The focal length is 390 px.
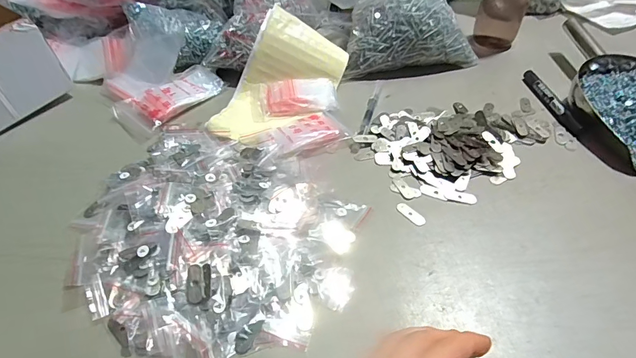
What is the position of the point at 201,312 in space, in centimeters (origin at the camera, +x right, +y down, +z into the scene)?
(-9.4, 10.8, 31.8)

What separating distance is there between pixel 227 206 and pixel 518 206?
11.69 inches

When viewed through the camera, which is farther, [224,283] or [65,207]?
[65,207]

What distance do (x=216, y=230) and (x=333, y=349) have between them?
0.144m

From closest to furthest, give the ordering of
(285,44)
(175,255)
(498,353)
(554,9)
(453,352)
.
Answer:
1. (453,352)
2. (498,353)
3. (175,255)
4. (285,44)
5. (554,9)

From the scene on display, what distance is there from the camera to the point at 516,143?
0.470 metres

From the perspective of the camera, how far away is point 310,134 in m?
0.454

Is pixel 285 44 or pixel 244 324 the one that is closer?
pixel 244 324

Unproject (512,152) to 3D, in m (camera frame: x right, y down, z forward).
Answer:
(0.226, -0.030, 0.455)

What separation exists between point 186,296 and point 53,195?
0.885 feet

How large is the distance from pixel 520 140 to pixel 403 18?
224mm

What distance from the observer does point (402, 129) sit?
471 millimetres

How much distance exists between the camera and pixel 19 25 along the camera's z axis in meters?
0.462

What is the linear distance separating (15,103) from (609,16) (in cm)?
94.6

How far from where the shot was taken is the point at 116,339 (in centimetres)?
31.3

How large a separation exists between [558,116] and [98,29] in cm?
66.3

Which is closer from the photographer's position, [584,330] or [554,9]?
[584,330]

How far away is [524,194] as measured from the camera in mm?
417

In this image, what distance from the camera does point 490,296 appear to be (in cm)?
33.6

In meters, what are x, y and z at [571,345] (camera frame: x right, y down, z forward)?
(0.199, 0.131, 0.307)

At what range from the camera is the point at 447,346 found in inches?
9.37

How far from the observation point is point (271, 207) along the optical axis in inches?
15.09

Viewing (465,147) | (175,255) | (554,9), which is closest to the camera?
(175,255)
